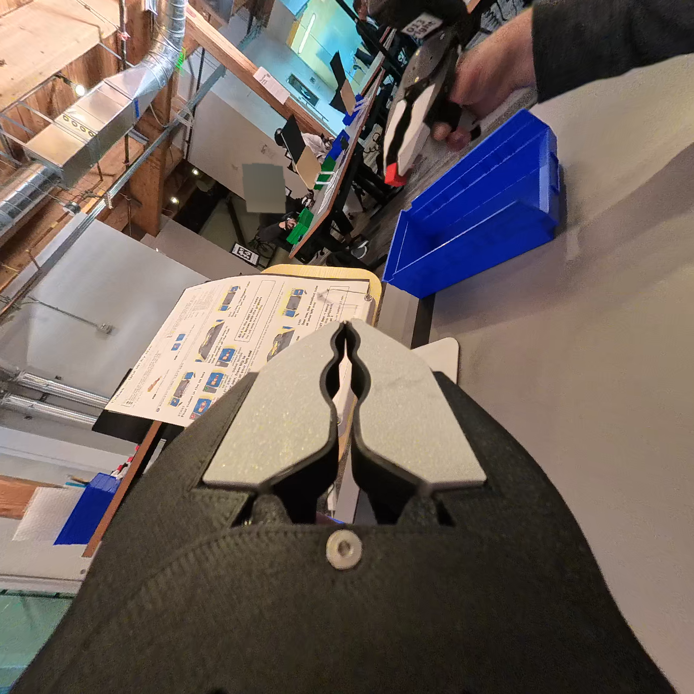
Who's closer to the camera, the red cube seen at <393, 179> or the wooden board seen at <327, 273>? -> The red cube.
The point at <381, 240> — depth, in meters? -> 2.97 m.
Please give distance of the wooden board seen at <327, 273> from the point at <34, 414>. (in meters) -> 4.37 m.
Kindly provide the distance between the red cube seen at <393, 179> and the point at <633, 181>. (in meters) -> 0.30 m.
Is the distance from the camera to the point at <508, 254> smaller than the distance from the camera to the point at <34, 414>? (yes/no) -> Yes.
